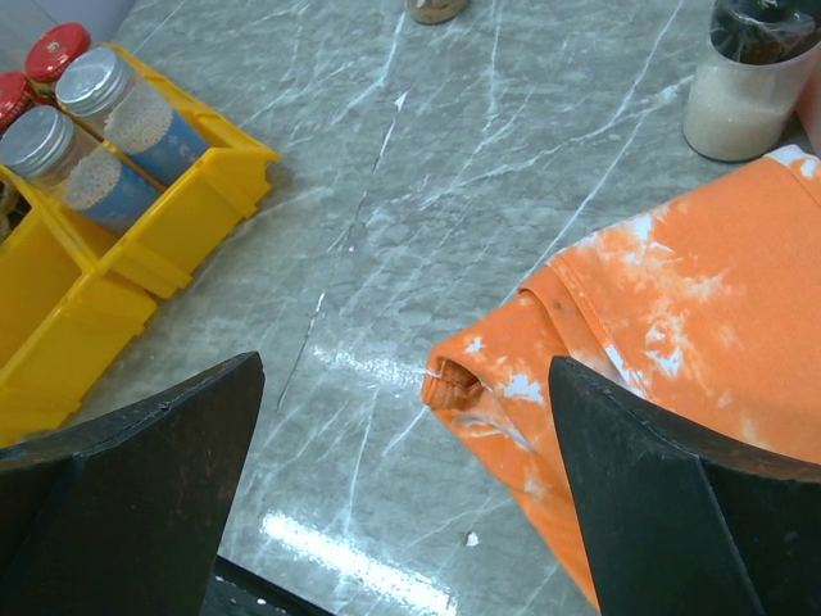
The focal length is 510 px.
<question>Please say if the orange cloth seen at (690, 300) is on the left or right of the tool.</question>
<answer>It's right for the orange cloth seen at (690, 300).</answer>
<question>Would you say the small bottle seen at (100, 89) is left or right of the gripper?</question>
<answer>Left, as far as I can tell.</answer>
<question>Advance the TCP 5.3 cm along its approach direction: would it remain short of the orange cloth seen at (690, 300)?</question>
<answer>yes</answer>
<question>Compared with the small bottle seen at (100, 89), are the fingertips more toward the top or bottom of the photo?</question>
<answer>The fingertips are nearer the bottom of the photo than the small bottle seen at (100, 89).</answer>
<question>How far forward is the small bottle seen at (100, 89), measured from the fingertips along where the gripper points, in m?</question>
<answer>Close to 0.281 m.</answer>
